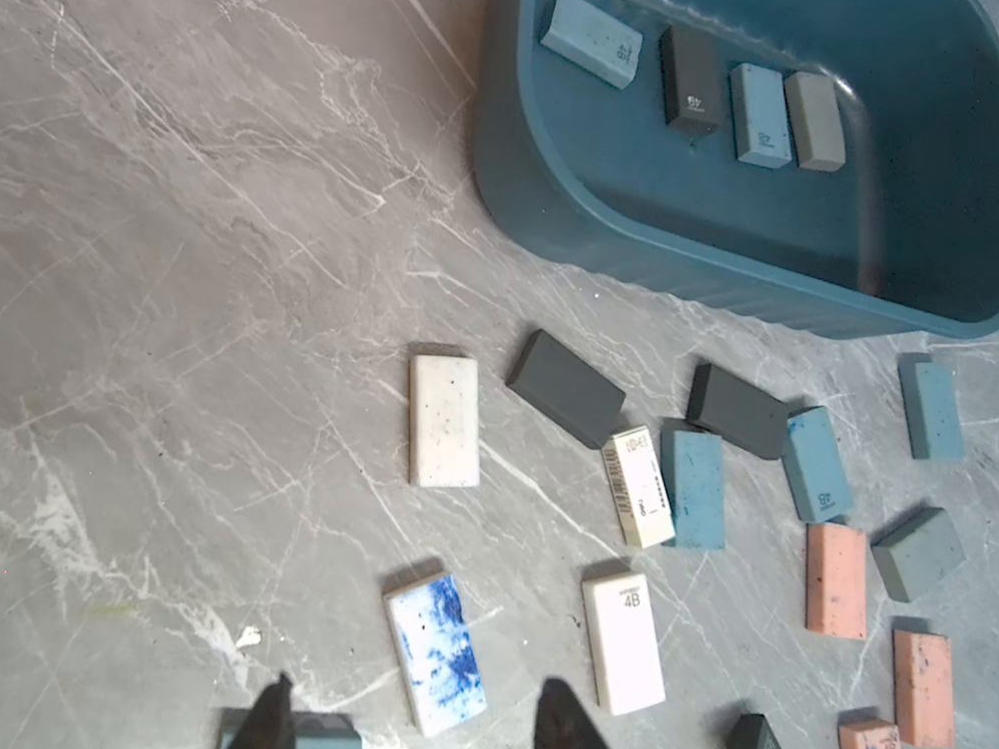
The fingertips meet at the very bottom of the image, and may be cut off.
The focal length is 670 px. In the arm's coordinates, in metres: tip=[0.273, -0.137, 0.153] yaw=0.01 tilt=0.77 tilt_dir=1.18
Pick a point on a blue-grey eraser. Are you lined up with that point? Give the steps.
Blue-grey eraser: pixel (923, 376)
Where the gripper would land, going straight down: (271, 597)
Gap right in the picture ≈ 0.312 m
Gap up in the picture ≈ 0.083 m
Picture right, in the arm's axes = (cos(yaw), sin(yaw)) = (cos(0.01), sin(0.01)) = (1.000, 0.010)
Picture up, in the arm's axes = (-sin(yaw), cos(yaw)) = (-0.010, 1.000)
Move = gap right · picture right + gap up · picture up = 0.312 · (1.000, 0.010) + 0.083 · (-0.010, 1.000) = (0.311, 0.086) m
Target = tip + move = (0.273, -0.137) + (0.311, 0.086) = (0.584, -0.051) m
Distance to move = √(0.311² + 0.086²) = 0.323 m
Lined up (within 0.02 m)? 0.323 ≥ 0.02, so no
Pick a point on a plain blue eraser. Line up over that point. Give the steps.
Plain blue eraser: pixel (691, 451)
Where the gripper would land, going straight down: (271, 597)
Gap right in the picture ≈ 0.166 m
Gap up in the picture ≈ 0.046 m
Picture right, in the arm's axes = (cos(yaw), sin(yaw)) = (cos(0.01), sin(0.01)) = (1.000, 0.010)
Picture up, in the arm's axes = (-sin(yaw), cos(yaw)) = (-0.010, 1.000)
Move = gap right · picture right + gap up · picture up = 0.166 · (1.000, 0.010) + 0.046 · (-0.010, 1.000) = (0.166, 0.048) m
Target = tip + move = (0.273, -0.137) + (0.166, 0.048) = (0.439, -0.089) m
Distance to move = √(0.166² + 0.048²) = 0.173 m
Lined up to begin with (within 0.02 m)? 0.173 ≥ 0.02, so no
